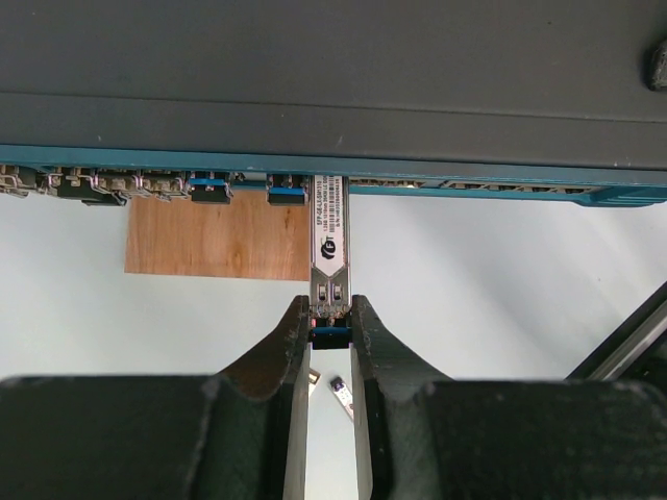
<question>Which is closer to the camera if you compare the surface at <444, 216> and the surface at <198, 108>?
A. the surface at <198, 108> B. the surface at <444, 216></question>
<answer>A</answer>
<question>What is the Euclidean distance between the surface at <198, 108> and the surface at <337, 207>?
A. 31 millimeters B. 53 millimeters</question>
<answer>B</answer>
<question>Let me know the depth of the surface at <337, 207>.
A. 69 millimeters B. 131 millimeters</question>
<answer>B</answer>
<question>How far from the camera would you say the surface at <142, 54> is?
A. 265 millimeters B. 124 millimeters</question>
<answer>B</answer>
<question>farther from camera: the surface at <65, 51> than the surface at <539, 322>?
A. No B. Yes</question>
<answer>A</answer>
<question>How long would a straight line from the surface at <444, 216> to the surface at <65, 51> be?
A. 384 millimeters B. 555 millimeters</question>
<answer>A</answer>
